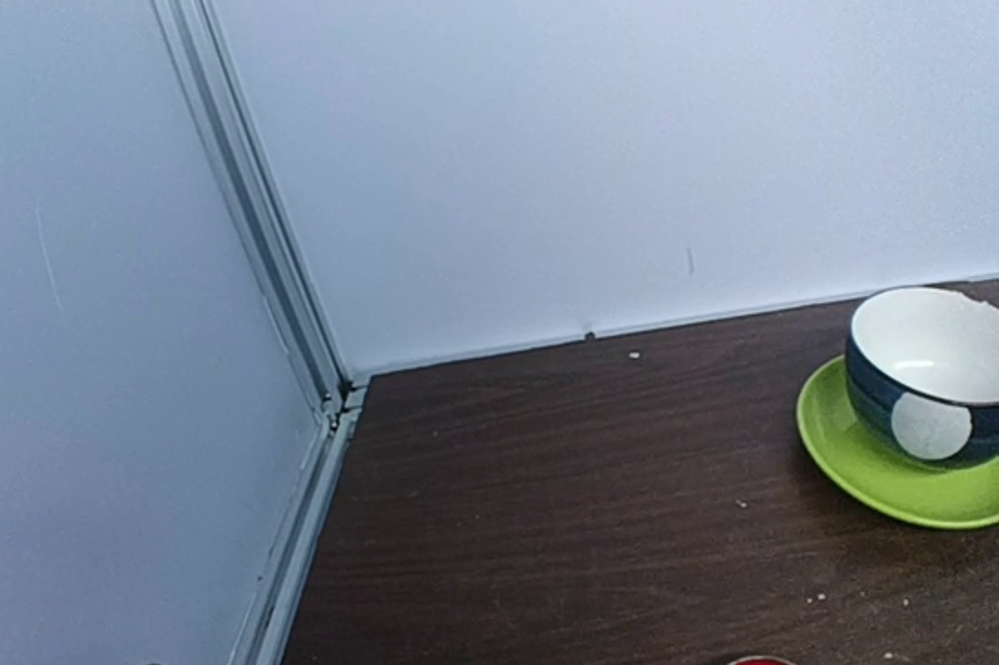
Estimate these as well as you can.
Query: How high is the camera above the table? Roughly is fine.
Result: 0.23 m.
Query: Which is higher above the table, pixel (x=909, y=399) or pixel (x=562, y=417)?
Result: Pixel (x=909, y=399).
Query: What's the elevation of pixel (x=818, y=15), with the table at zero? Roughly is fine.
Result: 0.22 m.
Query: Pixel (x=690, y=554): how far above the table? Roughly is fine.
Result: 0.00 m.
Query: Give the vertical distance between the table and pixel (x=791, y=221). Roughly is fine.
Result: 0.06 m.
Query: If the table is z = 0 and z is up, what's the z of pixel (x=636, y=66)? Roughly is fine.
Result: 0.19 m.
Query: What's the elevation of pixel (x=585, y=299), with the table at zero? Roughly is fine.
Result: 0.02 m.
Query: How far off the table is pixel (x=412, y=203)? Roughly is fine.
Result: 0.12 m.
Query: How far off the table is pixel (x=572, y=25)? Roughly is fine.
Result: 0.23 m.
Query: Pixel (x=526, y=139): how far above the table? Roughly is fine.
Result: 0.15 m.
